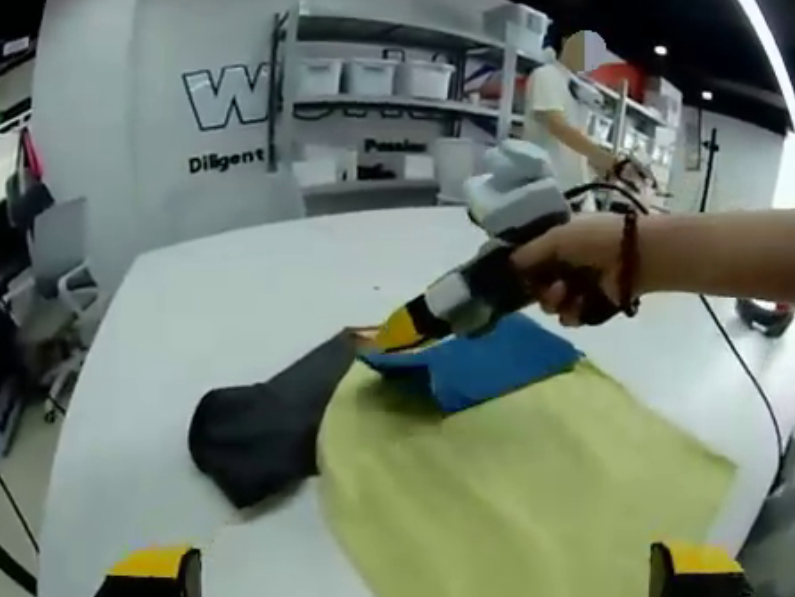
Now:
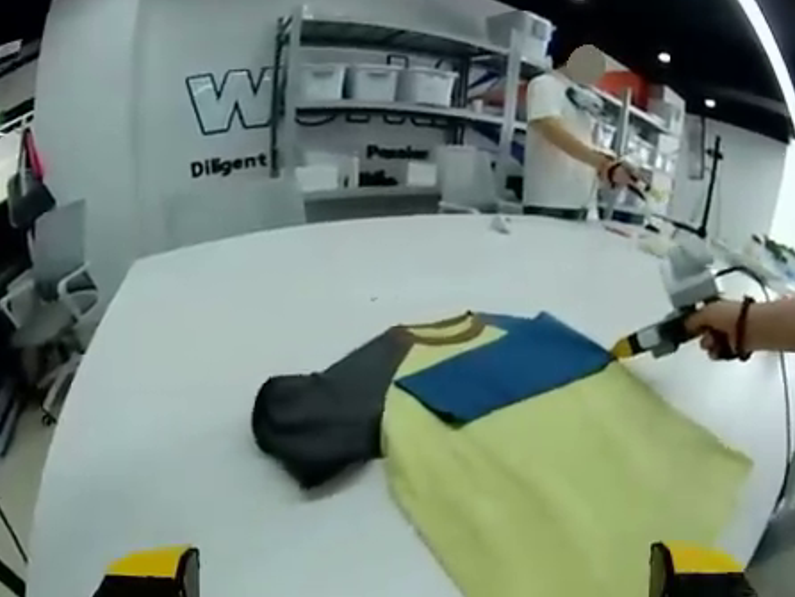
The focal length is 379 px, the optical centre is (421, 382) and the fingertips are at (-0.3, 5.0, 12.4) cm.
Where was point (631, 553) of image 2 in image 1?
[600, 571]
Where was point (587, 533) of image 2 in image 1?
[552, 547]
